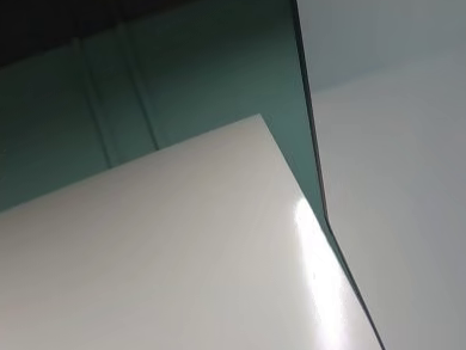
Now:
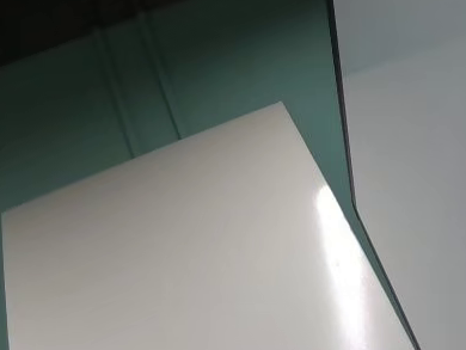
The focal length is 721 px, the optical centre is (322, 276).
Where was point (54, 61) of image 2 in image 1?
[32, 70]
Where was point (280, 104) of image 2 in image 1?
[257, 116]
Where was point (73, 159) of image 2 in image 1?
[50, 168]
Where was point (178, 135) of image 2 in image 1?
[156, 146]
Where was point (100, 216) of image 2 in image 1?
[77, 226]
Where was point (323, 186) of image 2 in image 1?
[300, 199]
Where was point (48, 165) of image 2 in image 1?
[25, 174]
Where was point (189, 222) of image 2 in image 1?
[166, 233]
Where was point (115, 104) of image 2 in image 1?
[93, 114]
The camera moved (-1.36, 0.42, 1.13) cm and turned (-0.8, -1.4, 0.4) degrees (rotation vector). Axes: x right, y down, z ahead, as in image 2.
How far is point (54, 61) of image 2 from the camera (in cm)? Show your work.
Same point in image 1: (32, 70)
Lens distortion: small
With the camera's turn undone = (32, 70) rotated by (0.8, 1.4, -0.4) degrees = (50, 63)
Disparity in x = 50 − 54 = -4 px, too small to triangulate
Depth by eye ≈ 231.9 cm
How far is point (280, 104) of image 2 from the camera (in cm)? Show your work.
Same point in image 1: (257, 116)
Lens distortion: small
With the camera's turn undone = (257, 116) rotated by (0.8, 1.4, -0.4) degrees = (273, 106)
Disparity in x = 273 − 280 = -7 px, too small to triangulate
Depth by eye ≈ 207.5 cm
